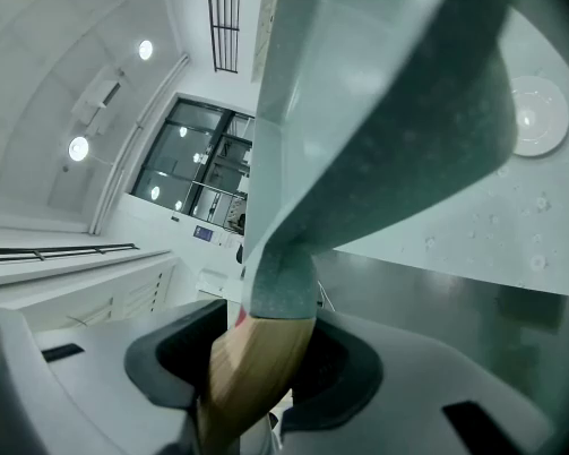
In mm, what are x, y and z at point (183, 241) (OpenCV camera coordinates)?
(-2358, 360, 3585)

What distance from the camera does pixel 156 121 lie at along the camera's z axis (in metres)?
3.226

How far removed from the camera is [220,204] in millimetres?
4012

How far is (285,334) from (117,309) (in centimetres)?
340.7

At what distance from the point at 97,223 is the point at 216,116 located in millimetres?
4273

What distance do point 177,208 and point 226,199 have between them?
1.292 meters

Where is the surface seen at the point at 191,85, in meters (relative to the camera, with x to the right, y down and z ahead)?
(-2.450, -3.983, 3.407)

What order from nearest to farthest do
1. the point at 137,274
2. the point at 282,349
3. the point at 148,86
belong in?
the point at 282,349
the point at 137,274
the point at 148,86

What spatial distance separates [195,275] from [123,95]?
4927 millimetres

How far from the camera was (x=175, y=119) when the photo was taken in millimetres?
3659

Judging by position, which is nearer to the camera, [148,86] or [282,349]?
[282,349]

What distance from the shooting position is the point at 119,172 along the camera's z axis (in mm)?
2916

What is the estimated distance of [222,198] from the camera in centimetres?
403.4

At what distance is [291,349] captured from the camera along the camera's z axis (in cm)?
7.0

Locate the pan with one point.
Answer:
(384, 101)

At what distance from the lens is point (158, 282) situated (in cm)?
325.6

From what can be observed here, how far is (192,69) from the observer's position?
3373mm
